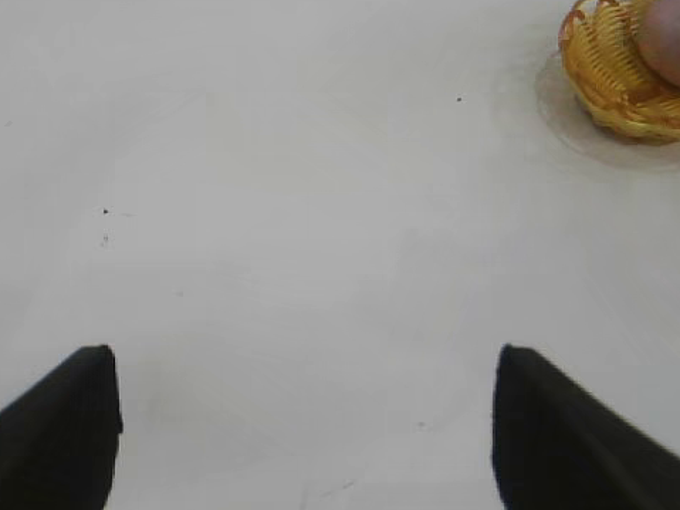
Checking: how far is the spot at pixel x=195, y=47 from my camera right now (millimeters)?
491 mm
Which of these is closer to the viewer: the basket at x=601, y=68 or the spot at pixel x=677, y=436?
the spot at pixel x=677, y=436
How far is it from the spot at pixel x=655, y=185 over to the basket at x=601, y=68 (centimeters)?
8.0 cm
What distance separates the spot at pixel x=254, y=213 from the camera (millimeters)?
417 mm
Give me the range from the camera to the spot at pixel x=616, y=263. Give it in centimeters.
40.7 cm
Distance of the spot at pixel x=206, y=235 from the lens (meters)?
0.408 m
